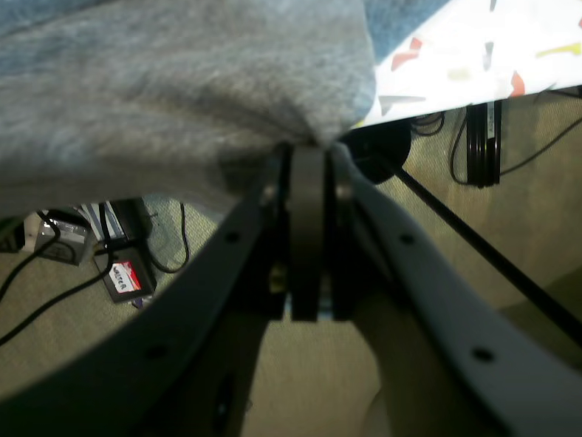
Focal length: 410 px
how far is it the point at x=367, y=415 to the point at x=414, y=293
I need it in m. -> Approx. 1.490 m
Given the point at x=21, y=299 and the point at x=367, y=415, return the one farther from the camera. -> The point at x=367, y=415
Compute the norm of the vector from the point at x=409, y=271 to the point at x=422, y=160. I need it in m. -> Approx. 1.020 m
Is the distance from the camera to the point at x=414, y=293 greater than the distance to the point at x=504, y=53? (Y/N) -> N
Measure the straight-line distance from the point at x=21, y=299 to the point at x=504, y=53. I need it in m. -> Approx. 1.086 m
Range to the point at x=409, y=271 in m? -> Approx. 0.072 m
